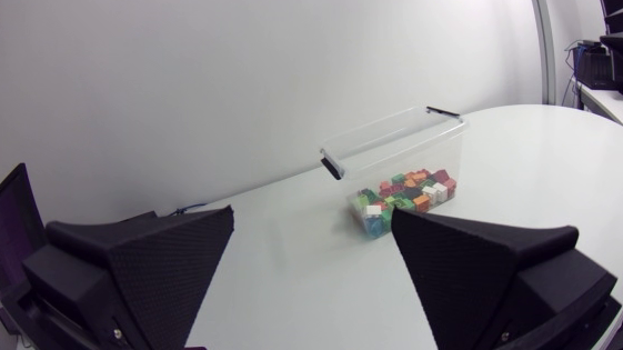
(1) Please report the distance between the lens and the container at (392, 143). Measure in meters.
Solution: Maybe 0.570 meters.
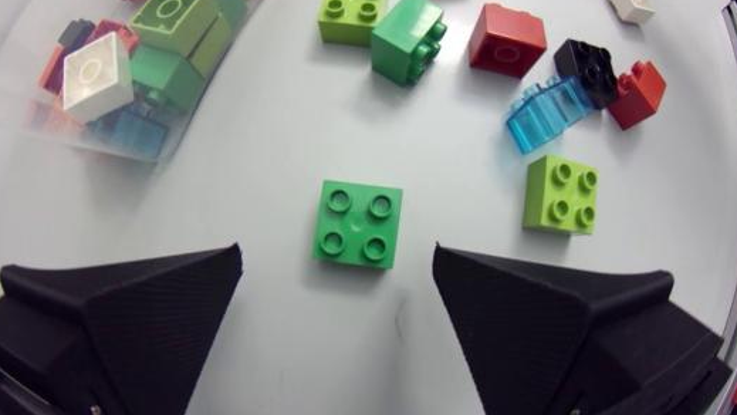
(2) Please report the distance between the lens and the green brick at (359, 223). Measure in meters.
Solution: Maybe 0.124 meters.
